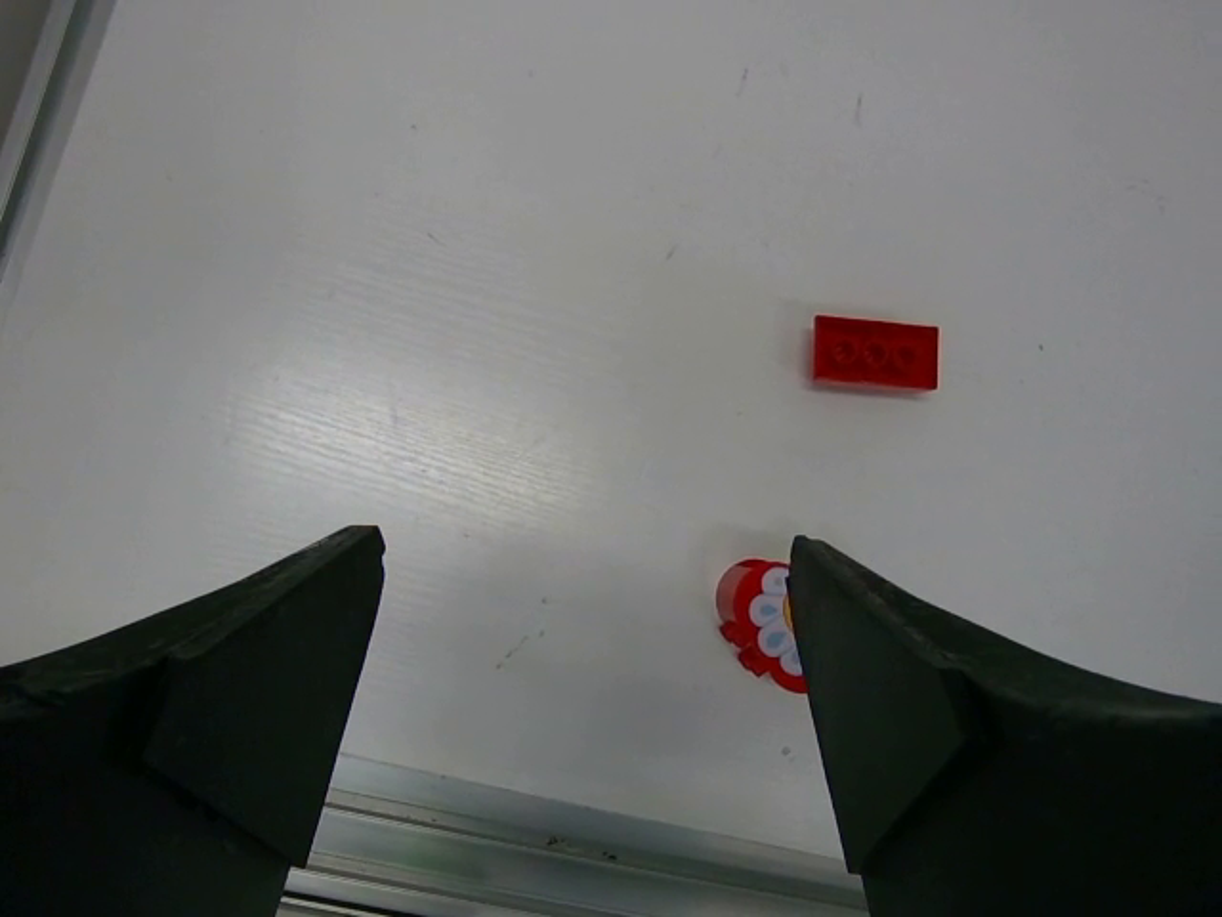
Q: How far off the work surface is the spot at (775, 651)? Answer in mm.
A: 31
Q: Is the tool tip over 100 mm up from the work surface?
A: yes
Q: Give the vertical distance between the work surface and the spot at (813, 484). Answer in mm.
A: 0
